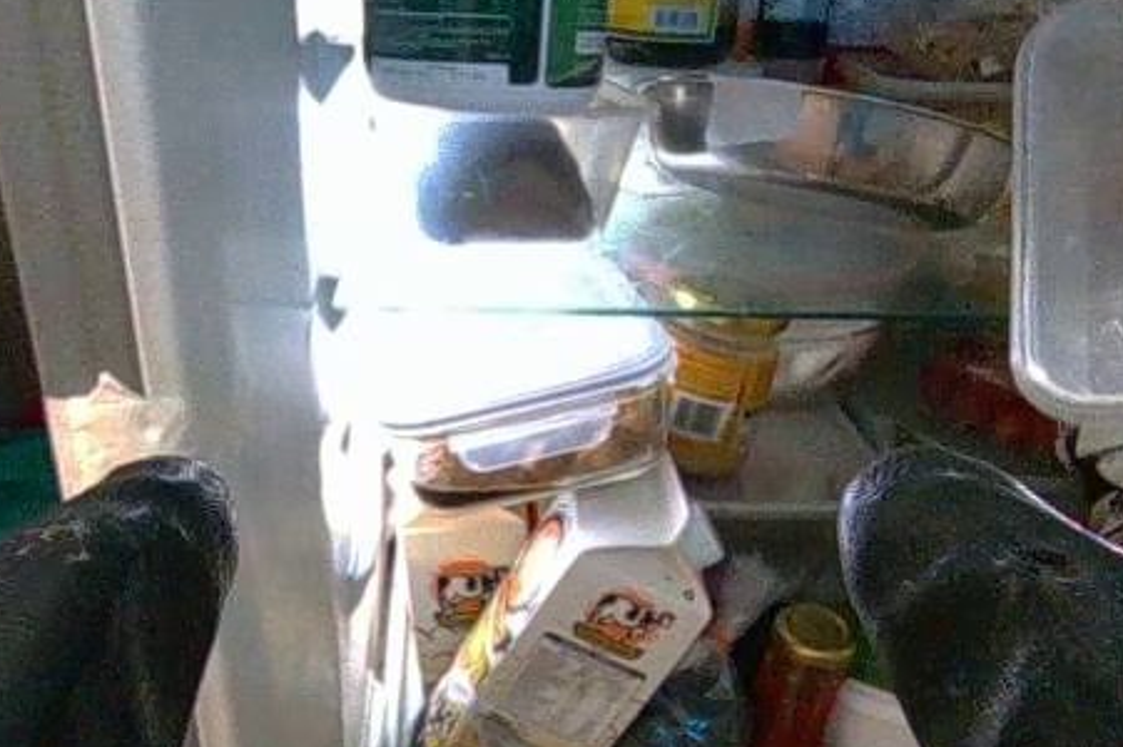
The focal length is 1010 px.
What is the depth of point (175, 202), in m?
0.22
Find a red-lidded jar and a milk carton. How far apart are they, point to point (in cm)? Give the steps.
Red-lidded jar: at (808, 661), depth ≈ 45.9 cm
Milk carton: at (596, 611), depth ≈ 43.4 cm
Offset across the image ≈ 10.3 cm
Depth offset = 45.9 − 43.4 = 2.5 cm
Total distance = √(offset across the image² + depth offset²) = √(10.3² + 2.5²) = 10.6 cm
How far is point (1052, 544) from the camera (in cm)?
7.7
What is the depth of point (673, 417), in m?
0.50
